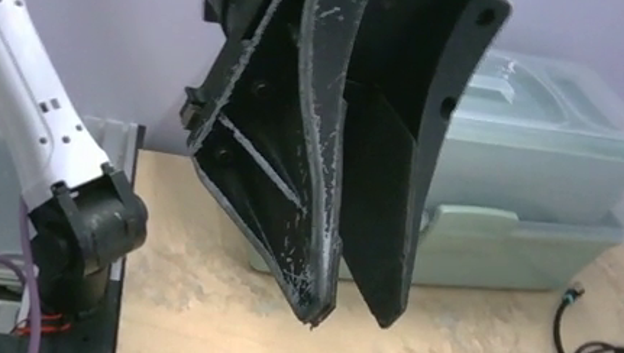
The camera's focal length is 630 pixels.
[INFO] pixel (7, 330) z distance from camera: 516 mm
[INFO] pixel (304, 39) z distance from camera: 202 mm
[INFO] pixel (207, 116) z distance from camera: 230 mm
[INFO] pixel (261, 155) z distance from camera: 226 mm
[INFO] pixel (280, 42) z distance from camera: 218 mm
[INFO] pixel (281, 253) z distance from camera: 211 mm
